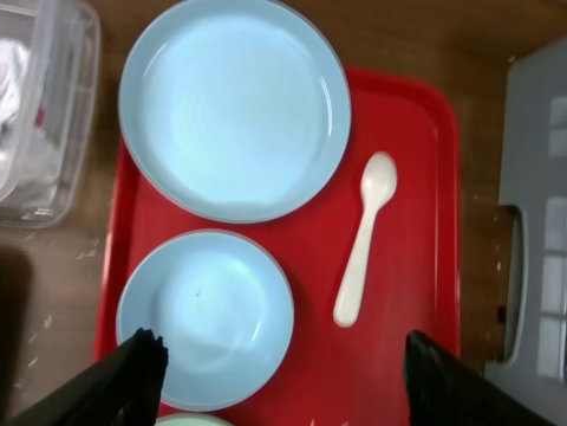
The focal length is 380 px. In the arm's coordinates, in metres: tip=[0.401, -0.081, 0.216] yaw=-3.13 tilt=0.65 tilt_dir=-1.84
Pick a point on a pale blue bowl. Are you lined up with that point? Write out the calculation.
Pale blue bowl: at (204, 320)
Spot straight below the gripper: (225, 299)
Offset right in the picture ≈ -0.016 m
Offset up in the picture ≈ -0.016 m
Picture right, in the arm's axes = (cos(yaw), sin(yaw)) = (cos(-3.13), sin(-3.13)) = (-1.000, -0.012)
Picture up, in the arm's axes = (-sin(yaw), cos(yaw)) = (0.012, -1.000)
Move = offset right × picture right + offset up × picture up = -0.016 × (-1.000, -0.012) + (-0.016) × (0.012, -1.000) = (0.016, 0.016) m
Goal = tip + move = (0.401, -0.081) + (0.016, 0.016) = (0.417, -0.065) m
Distance to move = √(0.016² + 0.016²) = 0.023 m
Lined up (within 0.02 m)? 0.023 ≥ 0.02, so no
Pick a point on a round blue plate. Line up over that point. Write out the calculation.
Round blue plate: at (234, 107)
Spot straight below the gripper: (225, 299)
Offset right in the picture ≈ 0.001 m
Offset up in the picture ≈ 0.161 m
Picture right, in the arm's axes = (cos(yaw), sin(yaw)) = (cos(-3.13), sin(-3.13)) = (-1.000, -0.012)
Picture up, in the arm's axes = (-sin(yaw), cos(yaw)) = (0.012, -1.000)
Move = offset right × picture right + offset up × picture up = 0.001 × (-1.000, -0.012) + 0.161 × (0.012, -1.000) = (0.001, -0.161) m
Goal = tip + move = (0.401, -0.081) + (0.001, -0.161) = (0.402, -0.242) m
Distance to move = √(0.001² + (-0.161)²) = 0.161 m
Already lined up (within 0.02 m)? 0.161 ≥ 0.02, so no
